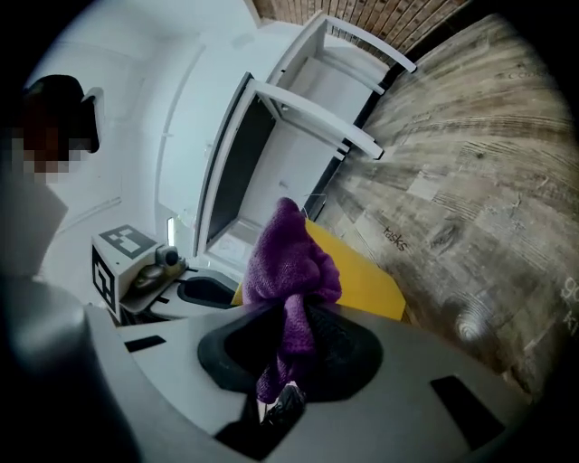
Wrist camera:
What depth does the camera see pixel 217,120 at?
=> It's about 107.0 centimeters away.
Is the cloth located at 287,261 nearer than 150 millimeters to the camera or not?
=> Yes
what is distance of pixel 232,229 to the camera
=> Depth: 139.2 centimeters.
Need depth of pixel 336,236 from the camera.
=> I'd estimate 63.8 centimeters.
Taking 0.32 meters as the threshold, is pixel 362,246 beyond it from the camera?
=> Yes
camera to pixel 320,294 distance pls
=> 10.2 centimeters.
